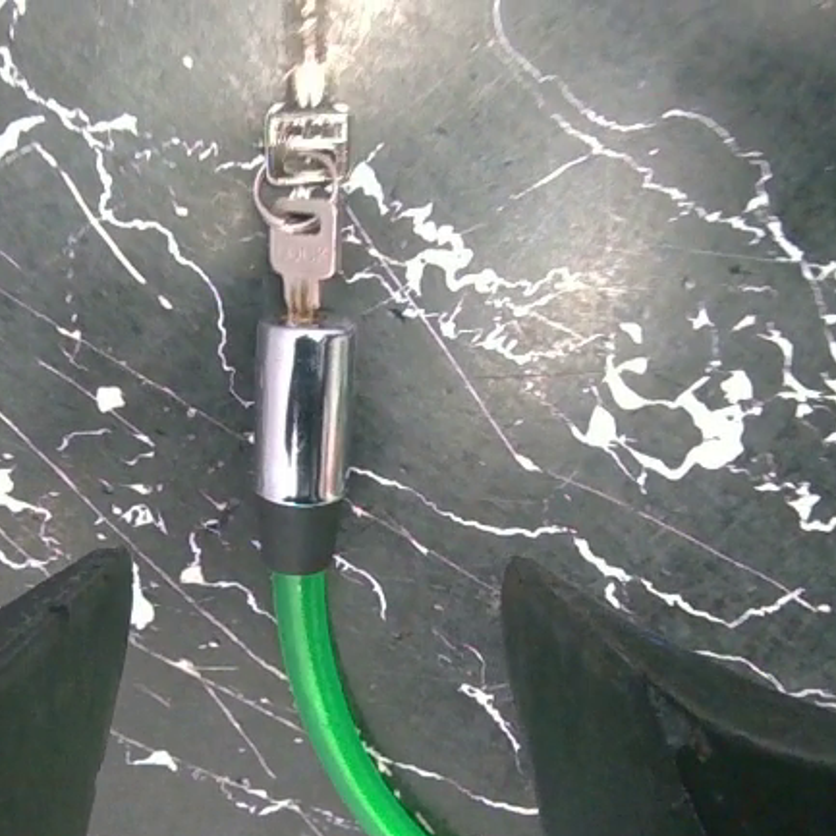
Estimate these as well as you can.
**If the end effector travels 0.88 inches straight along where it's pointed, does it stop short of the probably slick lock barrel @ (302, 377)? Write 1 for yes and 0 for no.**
1

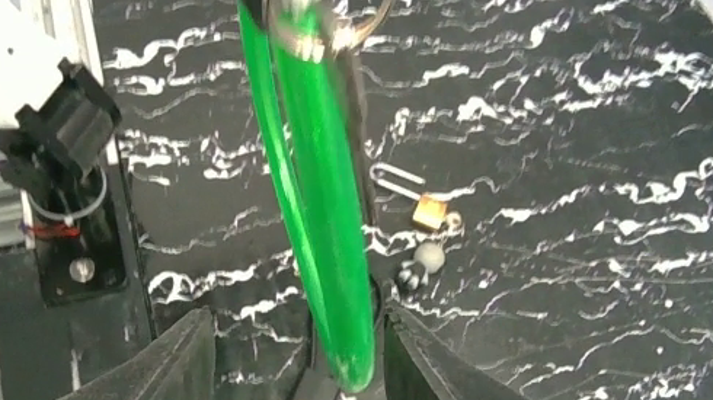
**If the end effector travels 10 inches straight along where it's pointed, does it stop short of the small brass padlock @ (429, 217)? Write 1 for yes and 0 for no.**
1

